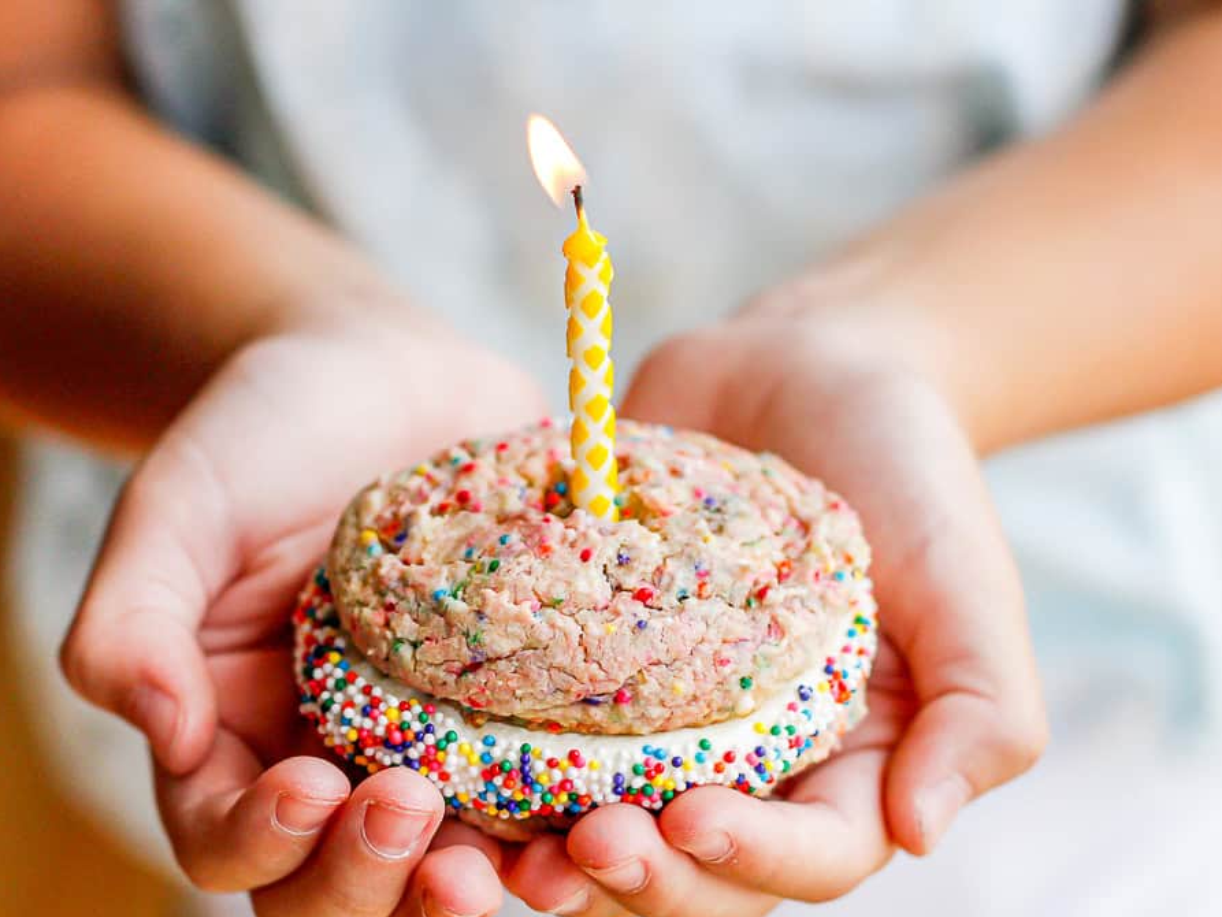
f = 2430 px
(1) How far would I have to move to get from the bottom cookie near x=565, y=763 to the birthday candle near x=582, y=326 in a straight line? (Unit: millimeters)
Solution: 59mm.
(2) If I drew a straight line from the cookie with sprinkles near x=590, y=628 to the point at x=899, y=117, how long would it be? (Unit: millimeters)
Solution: 156mm.
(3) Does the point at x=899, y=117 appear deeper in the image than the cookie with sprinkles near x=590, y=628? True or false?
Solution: True.
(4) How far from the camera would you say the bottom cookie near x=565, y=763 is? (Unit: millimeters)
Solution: 327mm.
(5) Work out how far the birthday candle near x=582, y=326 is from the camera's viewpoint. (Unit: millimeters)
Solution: 327mm.
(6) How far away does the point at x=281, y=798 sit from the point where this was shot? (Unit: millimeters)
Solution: 305mm.
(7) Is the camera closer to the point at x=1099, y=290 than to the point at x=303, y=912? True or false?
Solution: False.
